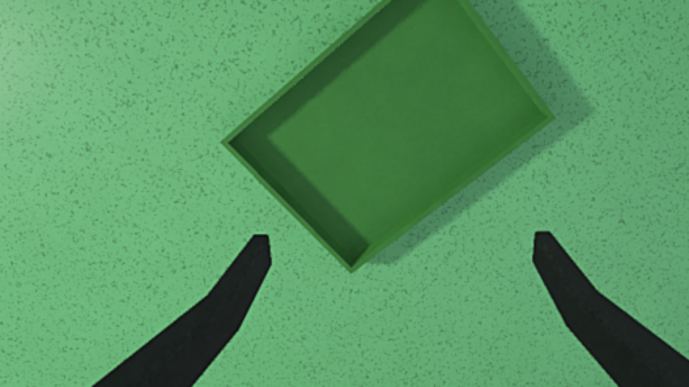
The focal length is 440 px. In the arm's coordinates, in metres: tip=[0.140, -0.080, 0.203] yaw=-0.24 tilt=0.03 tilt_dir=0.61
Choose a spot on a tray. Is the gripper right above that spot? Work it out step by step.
Tray: at (390, 119)
Spot straight below the gripper: (394, 104)
Offset right in the image ≈ -0.003 m
Offset up in the image ≈ -0.011 m
Image right, in the arm's axes = (cos(yaw), sin(yaw)) = (cos(-0.24), sin(-0.24)) = (0.971, -0.238)
Image up, in the arm's axes = (-sin(yaw), cos(yaw)) = (0.238, 0.971)
Move = offset right × image right + offset up × image up = -0.003 × (0.971, -0.238) + (-0.011) × (0.238, 0.971) = (-0.006, -0.010) m
Goal = tip + move = (0.140, -0.080) + (-0.006, -0.010) = (0.134, -0.090) m
Distance to move = √((-0.006)² + (-0.010)²) = 0.012 m
Lined up (within 0.02 m)? 0.012 < 0.02, so yes
